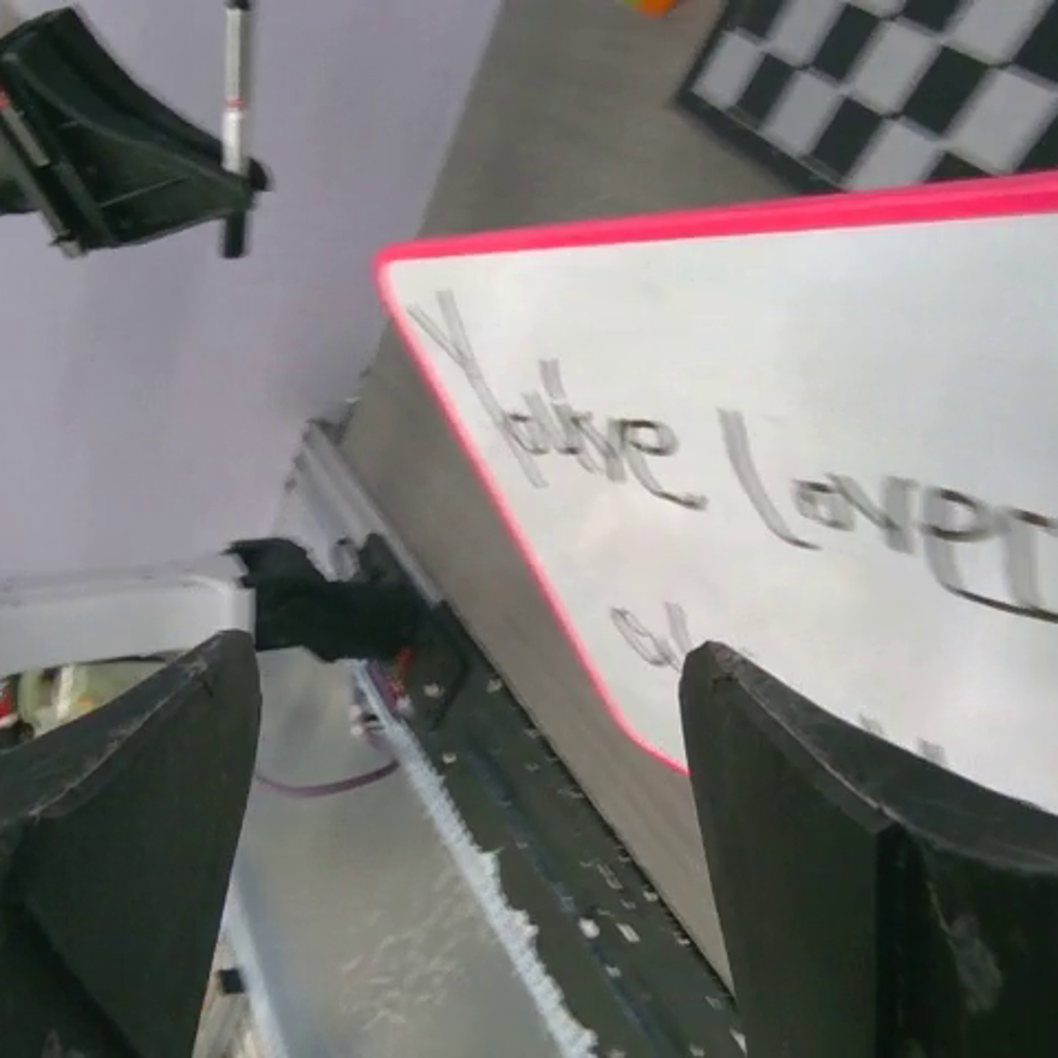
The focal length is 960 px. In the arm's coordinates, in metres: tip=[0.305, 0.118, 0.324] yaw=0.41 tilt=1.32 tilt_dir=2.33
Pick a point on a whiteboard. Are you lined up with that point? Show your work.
Whiteboard: at (977, 441)
Going straight down, the gripper lands at: (1004, 714)
Error right in the image: about 0.032 m, ignoring height (the point only appears left of the landing spot because of the viewpoint)
Error up in the image: about 0.053 m
Image right, in the arm's axes = (cos(yaw), sin(yaw)) = (cos(0.41), sin(0.41)) = (0.917, 0.399)
Image up, in the arm's axes = (-sin(yaw), cos(yaw)) = (-0.399, 0.917)
Move = error right * image right + error up * image up = 0.032 * (0.917, 0.399) + 0.053 * (-0.399, 0.917) = (0.008, 0.061) m
New position = tip + move = (0.305, 0.118) + (0.008, 0.061) = (0.313, 0.179) m
Distance to move = sqrt(0.008^2 + 0.061^2) = 0.062 m
Lined up (within 0.02 m)? 0.062 >= 0.02, so no
